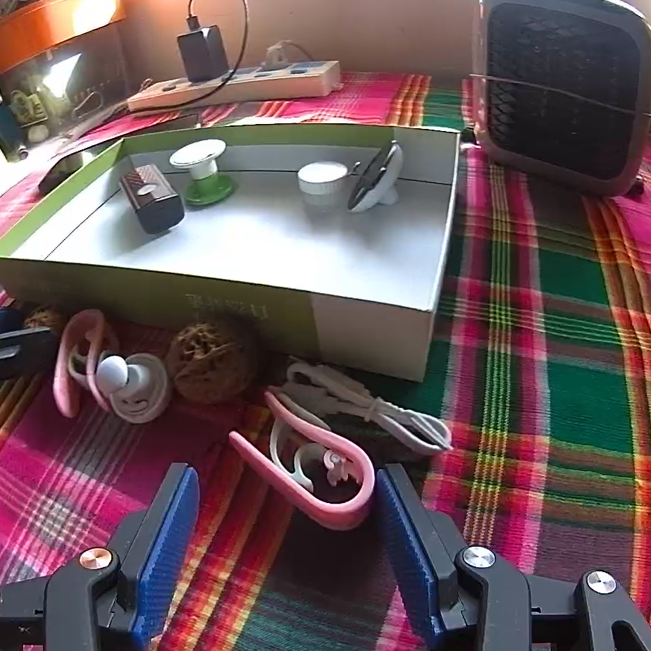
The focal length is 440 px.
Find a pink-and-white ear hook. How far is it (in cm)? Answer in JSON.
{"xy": [338, 453], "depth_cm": 12.3}
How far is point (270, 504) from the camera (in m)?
0.130
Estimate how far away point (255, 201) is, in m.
0.241
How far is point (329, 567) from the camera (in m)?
0.114
